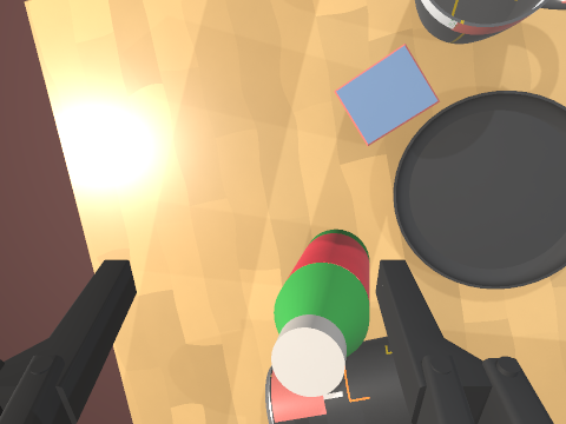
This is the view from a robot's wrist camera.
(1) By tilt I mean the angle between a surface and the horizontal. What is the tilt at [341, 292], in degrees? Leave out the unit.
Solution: 69
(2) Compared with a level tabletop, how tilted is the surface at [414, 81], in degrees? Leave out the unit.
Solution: 0
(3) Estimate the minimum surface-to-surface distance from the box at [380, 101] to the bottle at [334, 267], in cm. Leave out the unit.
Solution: 6
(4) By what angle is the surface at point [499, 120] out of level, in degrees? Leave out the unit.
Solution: 0
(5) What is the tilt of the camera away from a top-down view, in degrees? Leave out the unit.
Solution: 15
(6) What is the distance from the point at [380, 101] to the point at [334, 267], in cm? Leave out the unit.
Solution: 9
